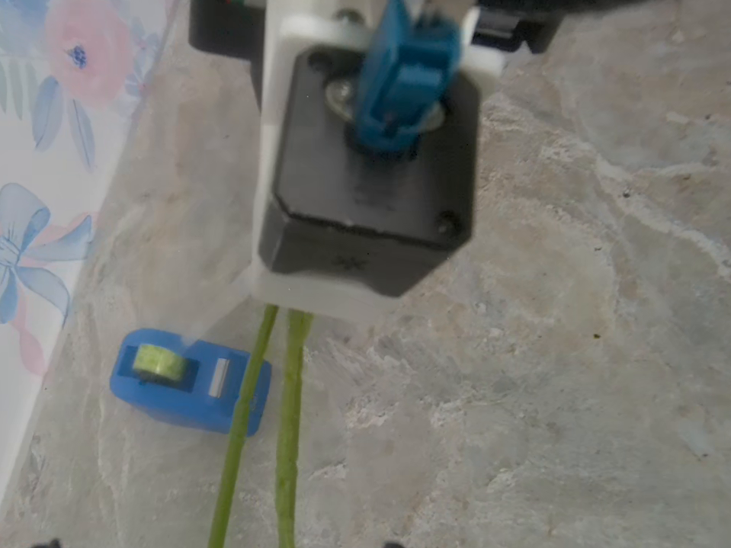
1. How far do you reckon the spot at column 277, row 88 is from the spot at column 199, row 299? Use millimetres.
357 millimetres.
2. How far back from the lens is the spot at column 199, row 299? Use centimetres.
42.3 centimetres.
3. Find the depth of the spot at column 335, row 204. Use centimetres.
8.4 centimetres.
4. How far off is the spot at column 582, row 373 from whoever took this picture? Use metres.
0.299 metres.
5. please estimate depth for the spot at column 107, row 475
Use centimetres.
37.9 centimetres.
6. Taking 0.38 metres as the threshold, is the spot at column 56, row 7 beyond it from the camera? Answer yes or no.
Yes.
